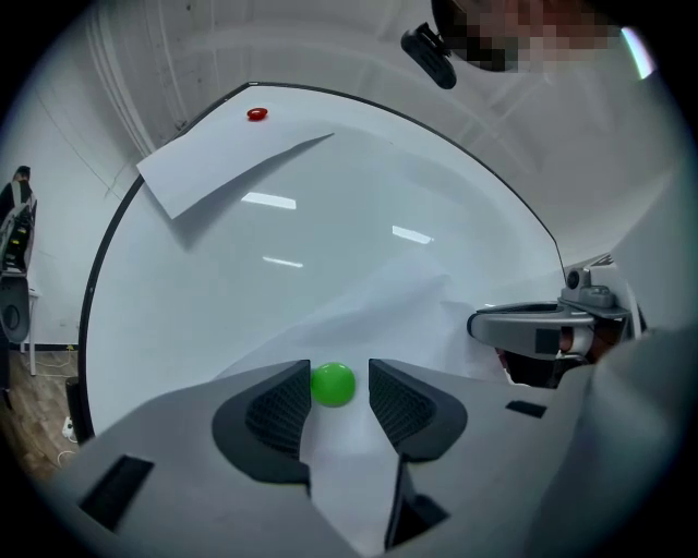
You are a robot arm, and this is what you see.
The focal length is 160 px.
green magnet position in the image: x=334, y=385
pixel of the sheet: x=382, y=310
